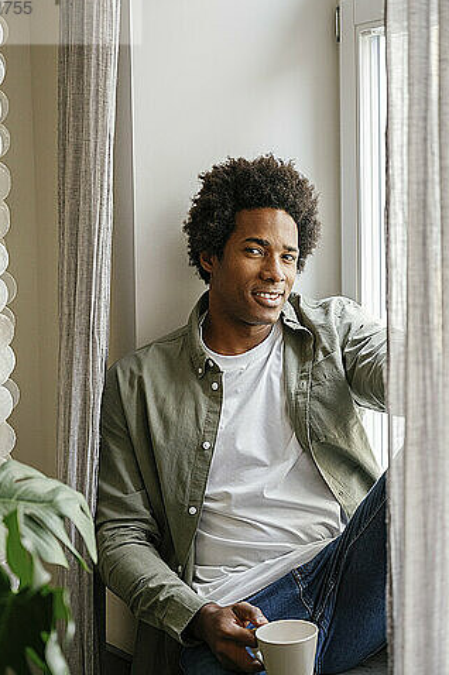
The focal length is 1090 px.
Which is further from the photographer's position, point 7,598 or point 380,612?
point 380,612

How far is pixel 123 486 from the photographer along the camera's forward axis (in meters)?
2.02

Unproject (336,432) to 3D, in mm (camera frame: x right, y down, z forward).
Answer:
(210, 179, 2044)

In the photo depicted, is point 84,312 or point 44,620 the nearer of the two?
point 44,620

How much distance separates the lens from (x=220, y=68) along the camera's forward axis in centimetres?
227

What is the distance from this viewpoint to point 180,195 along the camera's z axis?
223 cm

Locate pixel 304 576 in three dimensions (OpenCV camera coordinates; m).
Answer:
(0.14, 0.42, 1.89)

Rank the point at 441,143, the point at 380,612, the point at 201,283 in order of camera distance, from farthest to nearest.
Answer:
the point at 201,283
the point at 380,612
the point at 441,143

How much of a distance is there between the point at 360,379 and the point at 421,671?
0.82m

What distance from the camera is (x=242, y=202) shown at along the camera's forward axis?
2088 millimetres

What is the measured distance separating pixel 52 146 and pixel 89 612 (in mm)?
1027

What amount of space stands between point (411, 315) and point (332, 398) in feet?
2.64

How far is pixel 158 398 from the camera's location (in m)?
2.06

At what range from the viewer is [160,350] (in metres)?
2.11

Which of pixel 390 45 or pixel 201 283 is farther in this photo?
pixel 201 283

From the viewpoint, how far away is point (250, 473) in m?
2.03

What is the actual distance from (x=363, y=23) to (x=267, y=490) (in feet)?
3.40

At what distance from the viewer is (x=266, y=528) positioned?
6.53ft

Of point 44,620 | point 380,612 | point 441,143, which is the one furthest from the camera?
point 380,612

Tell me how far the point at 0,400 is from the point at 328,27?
1119mm

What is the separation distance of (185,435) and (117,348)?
319mm

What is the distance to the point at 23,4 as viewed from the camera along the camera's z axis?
2.43 meters

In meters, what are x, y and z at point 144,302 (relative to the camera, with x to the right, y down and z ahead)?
(-0.16, -0.07, 2.20)
